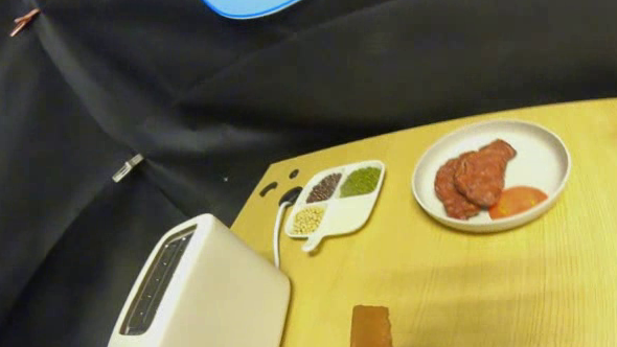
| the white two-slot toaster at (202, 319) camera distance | 272 mm. |
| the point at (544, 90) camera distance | 466 mm. |
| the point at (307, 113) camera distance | 710 mm. |
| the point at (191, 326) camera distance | 260 mm. |
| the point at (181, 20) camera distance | 635 mm. |
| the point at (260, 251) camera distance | 523 mm. |
